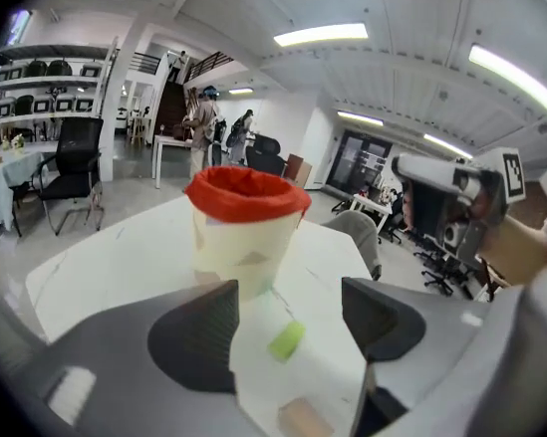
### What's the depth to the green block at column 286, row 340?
19.1cm

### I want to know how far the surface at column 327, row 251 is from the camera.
48.0cm

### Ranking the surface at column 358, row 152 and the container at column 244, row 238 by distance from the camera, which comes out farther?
the surface at column 358, row 152

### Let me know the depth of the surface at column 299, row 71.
230.8cm

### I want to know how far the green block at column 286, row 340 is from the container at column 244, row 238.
16.8cm

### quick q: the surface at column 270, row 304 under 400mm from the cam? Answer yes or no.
yes

